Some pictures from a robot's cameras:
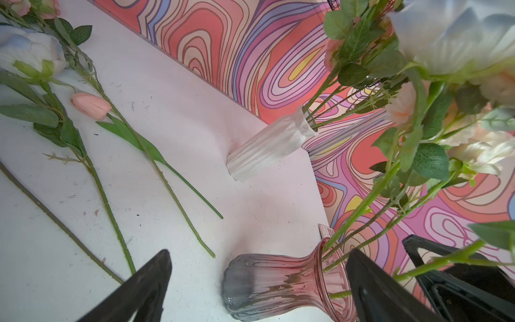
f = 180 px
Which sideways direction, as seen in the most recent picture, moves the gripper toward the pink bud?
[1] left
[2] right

[1] left

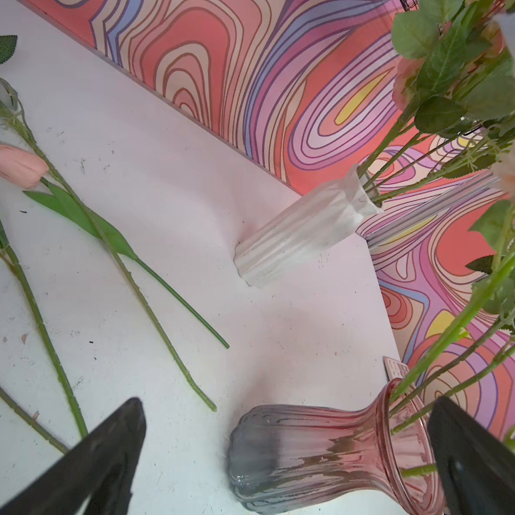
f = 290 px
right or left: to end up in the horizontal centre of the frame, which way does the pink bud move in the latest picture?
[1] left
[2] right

[2] right

